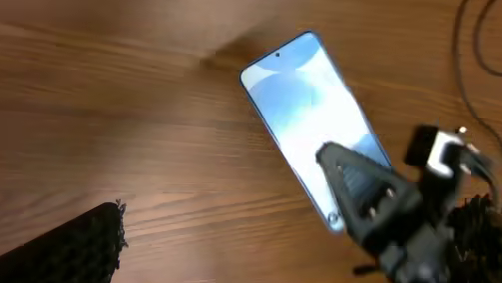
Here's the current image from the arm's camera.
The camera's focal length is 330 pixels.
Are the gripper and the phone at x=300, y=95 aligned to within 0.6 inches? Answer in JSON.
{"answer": false}

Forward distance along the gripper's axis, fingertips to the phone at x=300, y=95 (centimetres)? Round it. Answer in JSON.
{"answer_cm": 17}

